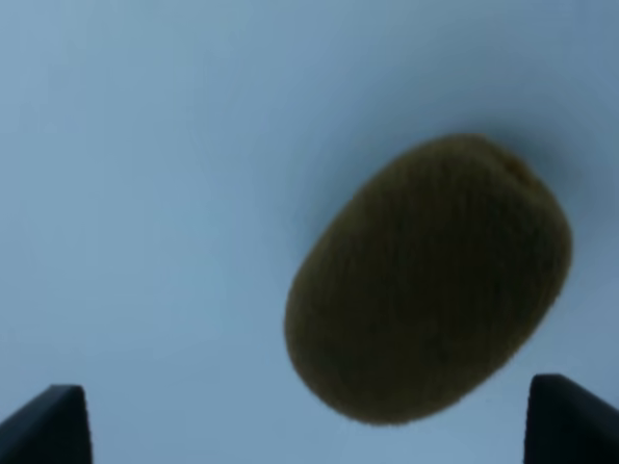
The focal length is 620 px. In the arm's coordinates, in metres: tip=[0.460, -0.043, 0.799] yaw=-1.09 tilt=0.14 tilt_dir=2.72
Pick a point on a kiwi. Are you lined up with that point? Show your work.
Kiwi: pixel (430, 278)
Spot straight below the gripper: (318, 317)
Error right in the picture: about 0.026 m
Error up in the picture: about 0.013 m
Picture right, in the arm's axes = (cos(yaw), sin(yaw)) = (cos(-1.09), sin(-1.09)) = (0.462, -0.887)
Picture up, in the arm's axes = (-sin(yaw), cos(yaw)) = (0.887, 0.462)
Move = error right * picture right + error up * picture up = 0.026 * (0.462, -0.887) + 0.013 * (0.887, 0.462) = (0.024, -0.017) m
Target = tip + move = (0.460, -0.043) + (0.024, -0.017) = (0.484, -0.060) m
Distance to move = sqrt(0.024^2 + (-0.017)^2) = 0.029 m
Lined up (within 0.02 m)? 0.029 >= 0.02, so no
